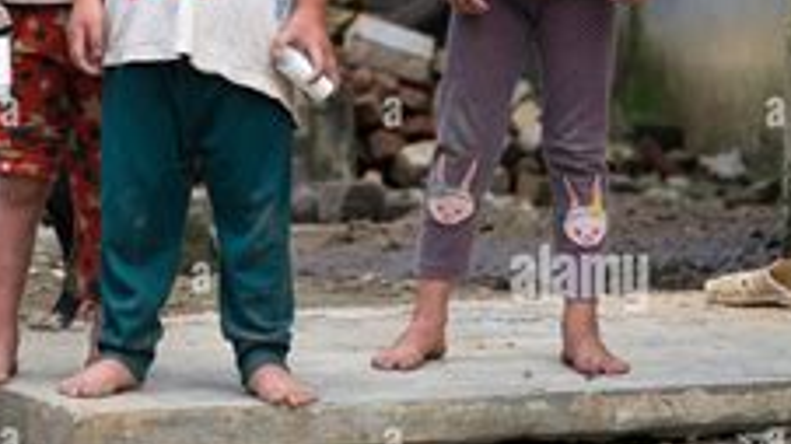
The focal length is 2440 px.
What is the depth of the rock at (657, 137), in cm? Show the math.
Opposite edges: (630, 136), (686, 138)
Real span ≈ 30.7 cm
Span in the image = √((686 − 630)² + (138 − 136)²) = 56 px
Depth = focal length × real span ÷ span in the image = 2440 × 30.7 ÷ 56 = 1337.6 cm
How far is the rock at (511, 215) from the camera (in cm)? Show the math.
Opposite edges: (482, 212), (551, 219)
Real span ≈ 29.6 cm
Span in the image = √((551 − 482)² + (219 − 212)²) = 69 px
Depth = focal length × real span ÷ span in the image = 2440 × 29.6 ÷ 69 = 1046.7 cm
